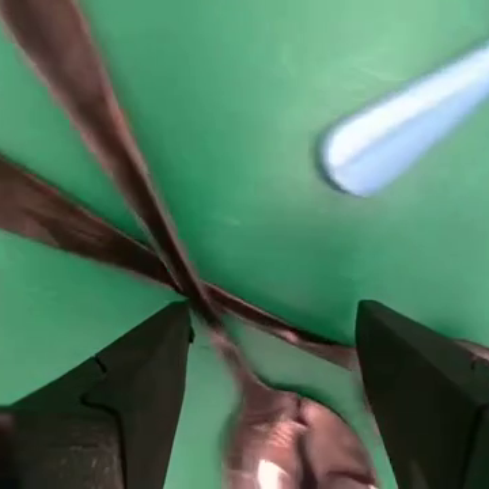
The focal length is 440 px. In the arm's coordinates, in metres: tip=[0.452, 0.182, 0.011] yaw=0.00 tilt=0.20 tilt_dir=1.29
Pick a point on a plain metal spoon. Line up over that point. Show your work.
Plain metal spoon: pixel (285, 428)
Going straight down, the gripper lands at: (265, 311)
Gap right in the image ≈ 0.007 m
Gap up in the image ≈ -0.034 m
Image right, in the arm's axes = (cos(yaw), sin(yaw)) = (cos(0.00), sin(0.00)) = (1.000, 0.000)
Image up, in the arm's axes = (-sin(yaw), cos(yaw)) = (0.000, 1.000)
Move = gap right × image right + gap up × image up = 0.007 × (1.000, 0.000) + (-0.034) × (0.000, 1.000) = (0.007, -0.034) m
New position = tip + move = (0.452, 0.182) + (0.007, -0.034) = (0.459, 0.148) m
Length of the move = √(0.007² + (-0.034)²) = 0.035 m
Lined up already (within 0.02 m)? 0.035 ≥ 0.02, so no
